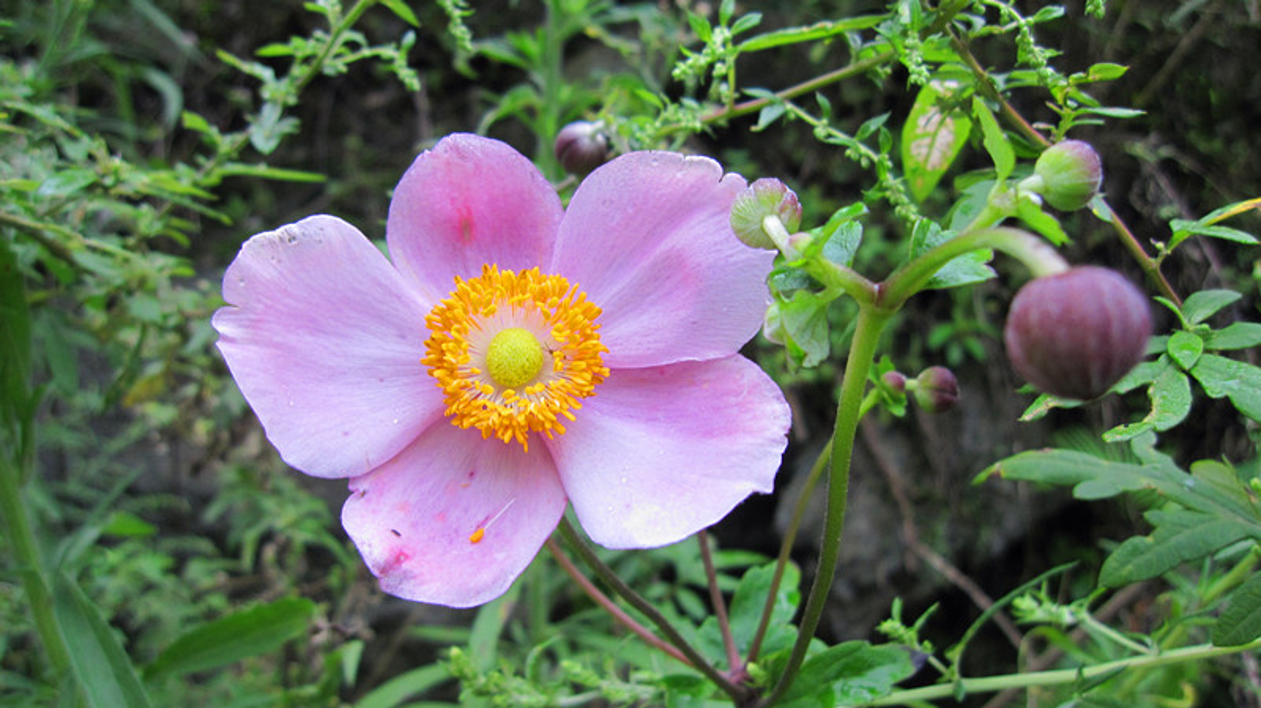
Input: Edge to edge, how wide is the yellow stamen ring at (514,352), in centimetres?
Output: 2.1 centimetres
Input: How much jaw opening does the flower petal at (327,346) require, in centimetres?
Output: 2.3 centimetres
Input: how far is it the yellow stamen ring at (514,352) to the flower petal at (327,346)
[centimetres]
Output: 2.4 centimetres
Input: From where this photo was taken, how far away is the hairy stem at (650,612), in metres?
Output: 0.139 metres
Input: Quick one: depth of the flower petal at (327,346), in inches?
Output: 5.7 inches
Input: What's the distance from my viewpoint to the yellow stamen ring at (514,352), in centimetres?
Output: 15.8 centimetres
